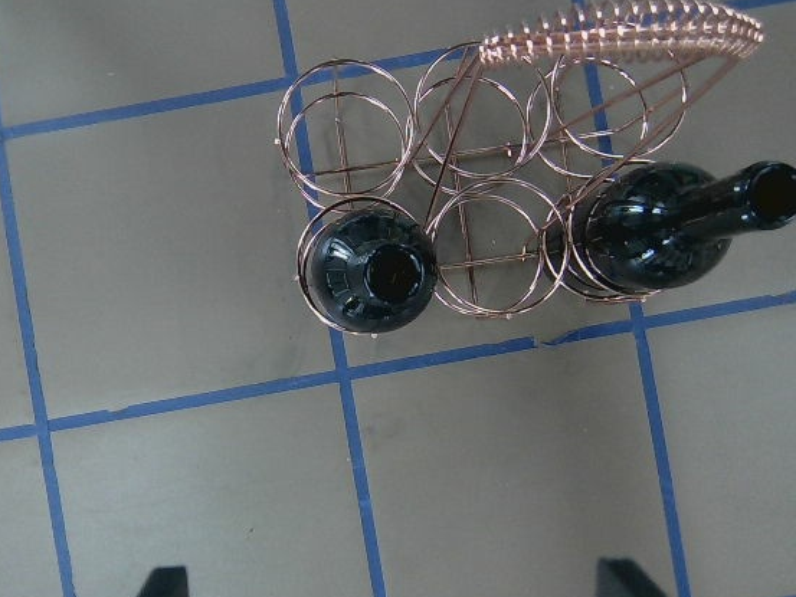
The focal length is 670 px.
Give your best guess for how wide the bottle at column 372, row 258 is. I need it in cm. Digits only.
7.0
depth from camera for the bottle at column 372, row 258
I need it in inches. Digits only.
10.9
